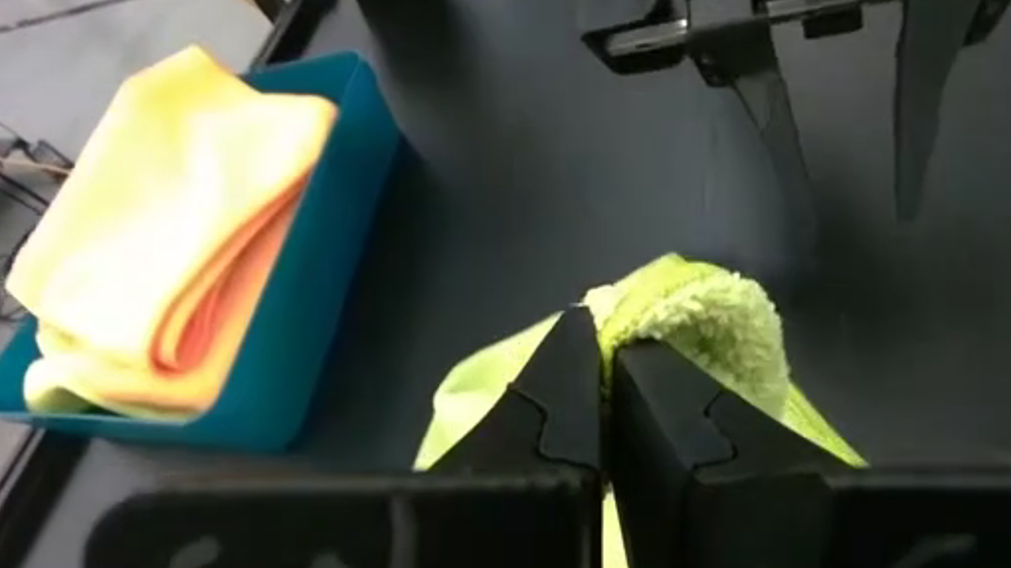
Looking at a transparency of this image from its reverse side, is the blue tray @ (254,418) to the right or left? -> Right.
If the towel @ (145,262) slid sideways at a constant speed, which way, left or right, would get it out of the photo later? -> Right.
